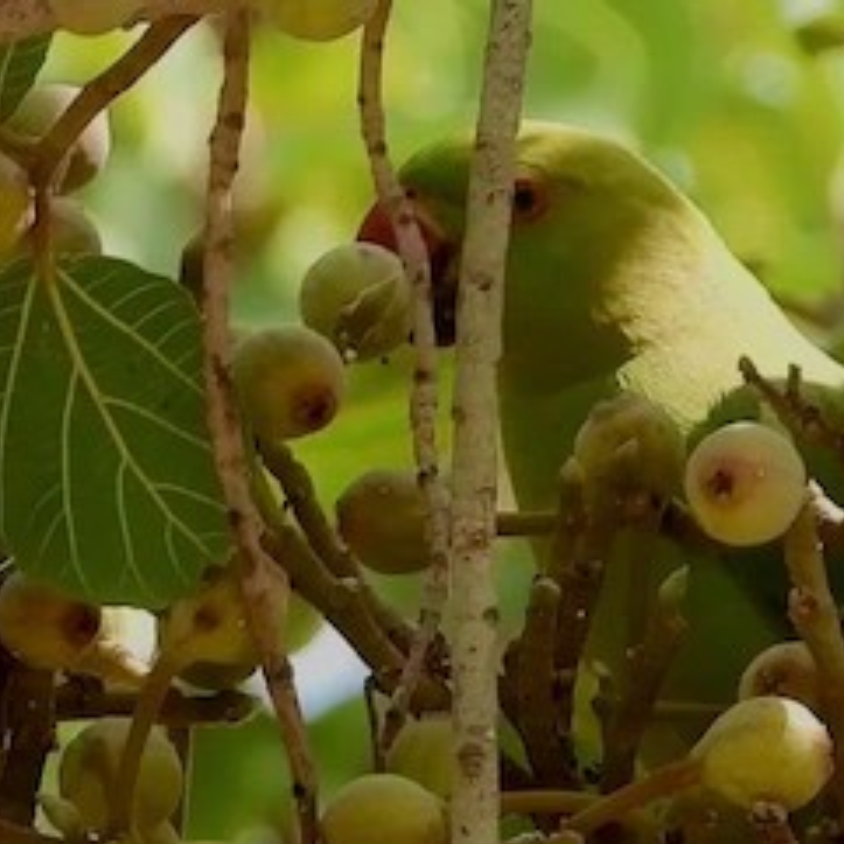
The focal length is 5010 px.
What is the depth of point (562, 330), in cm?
120.5
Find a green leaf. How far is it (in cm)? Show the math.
Pixel: (85, 429)
Endpoints: (33, 264), (138, 604)
Apparent size = √((138 - 33)² + (604 - 264)²) = 356 px
Real size ≈ 5.9 cm
Distance from the camera = focal length × real size / apparent size = 5010 × 5.9 / 356 = 83.0 cm
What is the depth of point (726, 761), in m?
0.734
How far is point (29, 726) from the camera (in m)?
0.823
